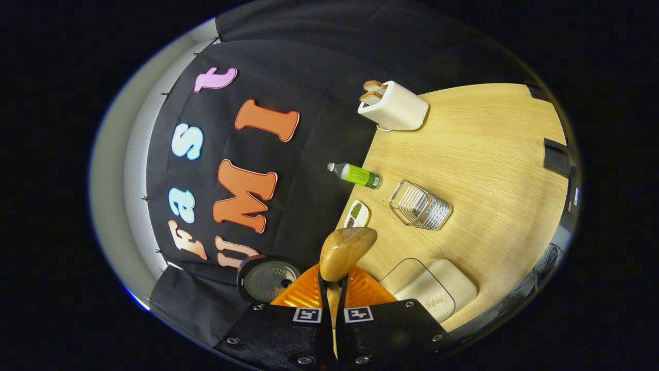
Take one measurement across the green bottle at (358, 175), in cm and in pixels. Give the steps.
Real span ≈ 19.0 cm
Edge pixels: (327, 165), (379, 183)
Span in the image = √((379 − 327)² + (183 − 165)²) = 55 px
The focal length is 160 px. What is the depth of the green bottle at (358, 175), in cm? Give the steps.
Depth = focal length × real span / span in the image = 160 × 19.0 / 55 = 55.3 cm
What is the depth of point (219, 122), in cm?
58.2
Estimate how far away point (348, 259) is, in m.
0.100
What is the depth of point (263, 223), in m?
0.767
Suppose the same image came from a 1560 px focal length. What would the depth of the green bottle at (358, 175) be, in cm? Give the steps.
Depth = focal length × real span / span in the image = 1560 × 19.0 / 55 = 538.9 cm
